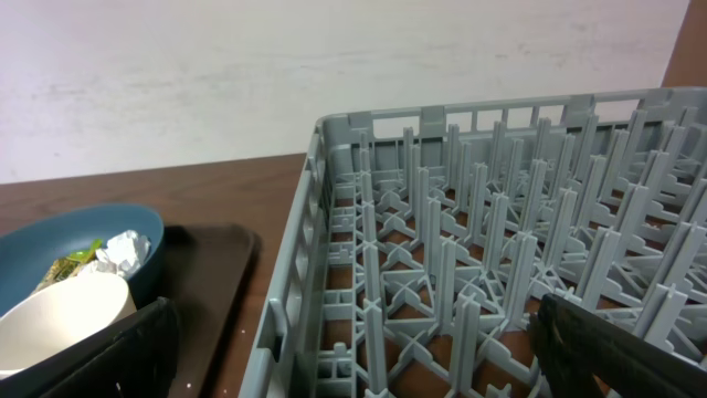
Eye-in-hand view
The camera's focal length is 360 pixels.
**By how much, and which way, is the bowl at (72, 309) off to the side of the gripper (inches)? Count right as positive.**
-7.3

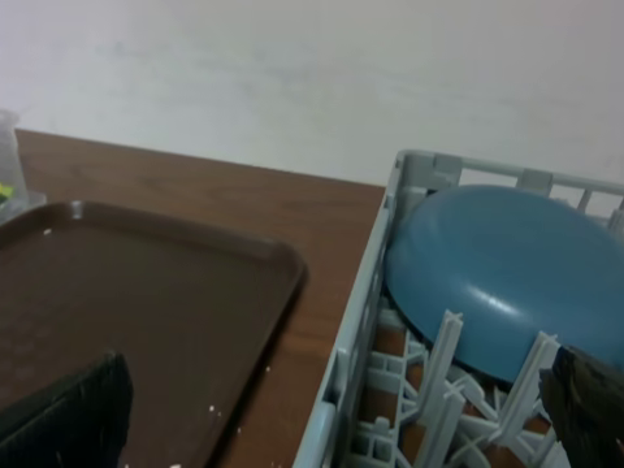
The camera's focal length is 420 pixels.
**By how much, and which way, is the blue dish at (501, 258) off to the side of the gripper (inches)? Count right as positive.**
+4.4

